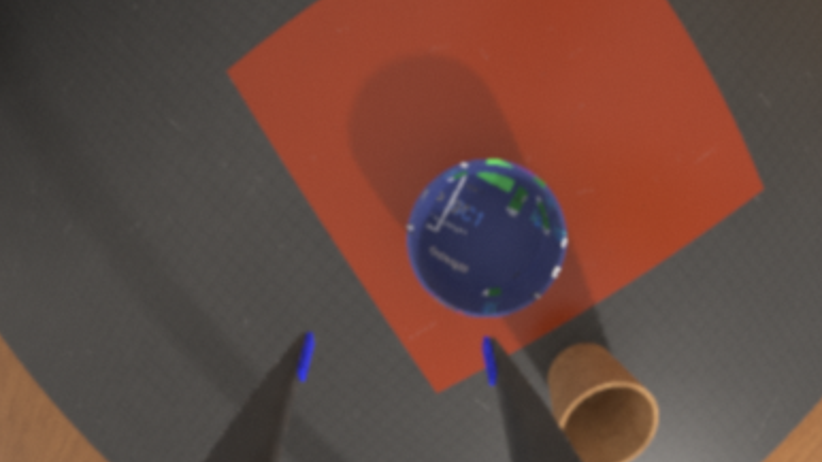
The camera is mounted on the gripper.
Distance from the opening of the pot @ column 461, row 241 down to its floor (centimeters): 4cm
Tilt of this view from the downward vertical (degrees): 11 degrees
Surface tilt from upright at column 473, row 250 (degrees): 90 degrees
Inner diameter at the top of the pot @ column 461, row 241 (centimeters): 11cm
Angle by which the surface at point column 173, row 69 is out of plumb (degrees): 90 degrees
